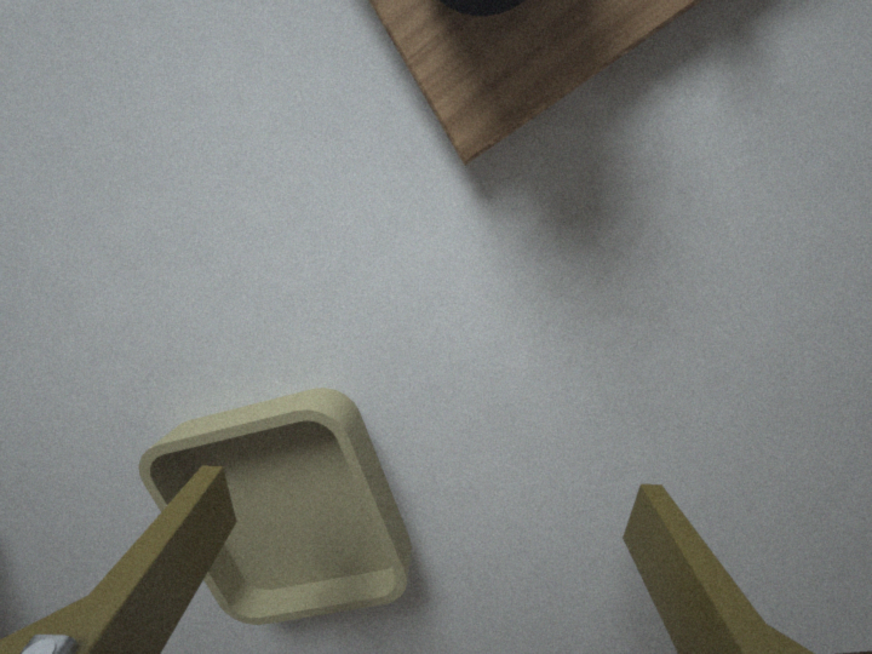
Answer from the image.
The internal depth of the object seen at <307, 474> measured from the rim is 12 millimetres.
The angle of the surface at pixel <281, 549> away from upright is 90 deg.
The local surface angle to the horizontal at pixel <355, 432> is 90 deg.
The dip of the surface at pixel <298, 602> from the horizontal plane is 90 deg.
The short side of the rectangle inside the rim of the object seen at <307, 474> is 70 millimetres.
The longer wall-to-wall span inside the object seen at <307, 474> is 79 millimetres.
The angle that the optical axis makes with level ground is 72 deg.
